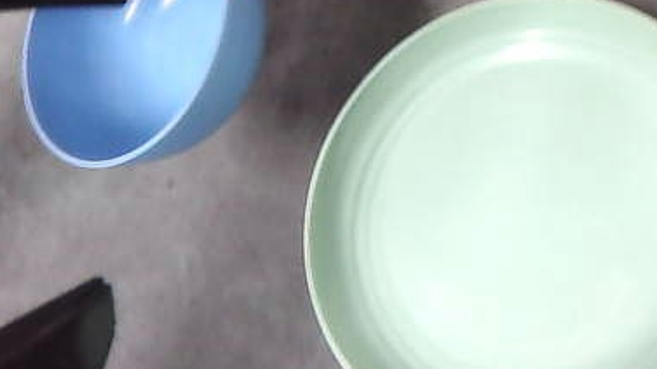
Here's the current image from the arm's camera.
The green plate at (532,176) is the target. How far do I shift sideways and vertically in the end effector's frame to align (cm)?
Shift 5.9 cm to the right and 8.4 cm down.
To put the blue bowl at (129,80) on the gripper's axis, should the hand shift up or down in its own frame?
In gripper coordinates, the vertical direction toward the blue bowl at (129,80) is down.
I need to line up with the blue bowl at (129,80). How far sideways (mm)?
About 143 mm to the left.
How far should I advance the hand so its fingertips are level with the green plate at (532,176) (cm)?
21.7 cm ahead.
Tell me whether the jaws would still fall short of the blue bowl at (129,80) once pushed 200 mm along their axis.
yes
